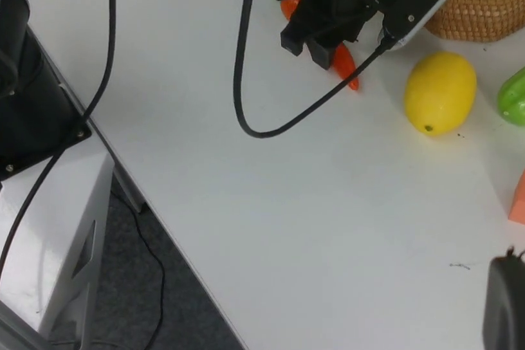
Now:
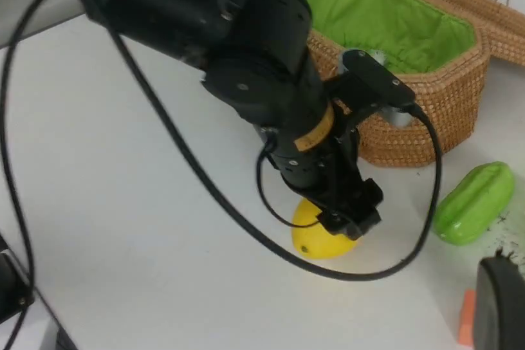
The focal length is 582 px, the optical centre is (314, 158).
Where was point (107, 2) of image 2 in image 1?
moved
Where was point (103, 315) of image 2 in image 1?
[157, 158]
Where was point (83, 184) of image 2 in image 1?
[138, 31]
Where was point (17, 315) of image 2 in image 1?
[75, 150]
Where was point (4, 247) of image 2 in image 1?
[61, 81]
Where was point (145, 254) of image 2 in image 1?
[199, 105]
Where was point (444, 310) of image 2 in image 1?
[498, 187]
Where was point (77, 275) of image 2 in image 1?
[132, 119]
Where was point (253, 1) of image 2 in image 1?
moved
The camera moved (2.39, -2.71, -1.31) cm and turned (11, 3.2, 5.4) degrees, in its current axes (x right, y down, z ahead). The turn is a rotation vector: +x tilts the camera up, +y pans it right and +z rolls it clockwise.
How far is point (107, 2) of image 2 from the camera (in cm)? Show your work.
Match in image 1: it moved, so can't triangulate
Estimated depth ≈ 32.7 cm
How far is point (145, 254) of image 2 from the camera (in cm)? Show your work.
Match in image 1: (199, 105)
Lens distortion: small
Without the rotation = (199, 105) rotated by (-11, -3.2, -5.4) degrees = (165, 230)
Shift in y = 230 - 254 = -24 px
Pixels from centre = 230 - 158 = 72 px
Depth = (focal length × move down - pixels from centre × move ahead) / shift = (582 × (-2.71) - 72 × (-1.31)) / (-24) = (-1577.22 - (-94.32)) / (-24) = -1482.9 / (-24) = 61.8 cm
